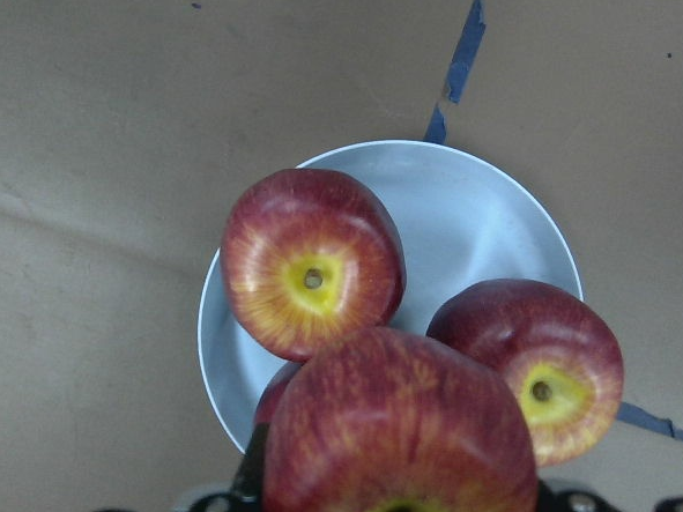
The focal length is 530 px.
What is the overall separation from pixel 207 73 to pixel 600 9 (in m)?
0.189

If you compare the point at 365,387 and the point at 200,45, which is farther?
the point at 200,45

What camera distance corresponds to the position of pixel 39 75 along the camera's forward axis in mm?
250

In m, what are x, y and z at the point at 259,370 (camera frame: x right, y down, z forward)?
(-0.041, 0.057, 0.268)

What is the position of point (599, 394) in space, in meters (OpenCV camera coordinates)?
(0.096, 0.052, 0.200)

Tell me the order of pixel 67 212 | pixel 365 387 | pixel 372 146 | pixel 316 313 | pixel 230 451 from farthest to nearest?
pixel 230 451
pixel 67 212
pixel 372 146
pixel 316 313
pixel 365 387

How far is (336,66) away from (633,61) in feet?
0.470

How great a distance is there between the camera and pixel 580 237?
0.878 ft

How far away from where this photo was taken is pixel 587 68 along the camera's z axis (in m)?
0.257

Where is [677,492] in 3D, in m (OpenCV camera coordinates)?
(0.183, 0.129, 0.291)

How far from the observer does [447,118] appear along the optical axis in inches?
10.17

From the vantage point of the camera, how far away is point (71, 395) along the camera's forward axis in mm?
273

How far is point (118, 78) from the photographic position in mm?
251

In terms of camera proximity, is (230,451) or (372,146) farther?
(230,451)

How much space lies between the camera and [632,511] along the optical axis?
0.292 m

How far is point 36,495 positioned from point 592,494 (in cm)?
28.4

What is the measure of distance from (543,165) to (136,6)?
0.683 ft

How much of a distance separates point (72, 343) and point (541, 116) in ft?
0.850

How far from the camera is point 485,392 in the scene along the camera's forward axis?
121 millimetres

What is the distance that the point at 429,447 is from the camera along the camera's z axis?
110 mm

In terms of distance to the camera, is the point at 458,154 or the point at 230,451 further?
the point at 230,451

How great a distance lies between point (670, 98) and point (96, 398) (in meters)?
0.324

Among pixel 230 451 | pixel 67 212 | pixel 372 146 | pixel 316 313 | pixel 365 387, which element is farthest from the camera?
pixel 230 451
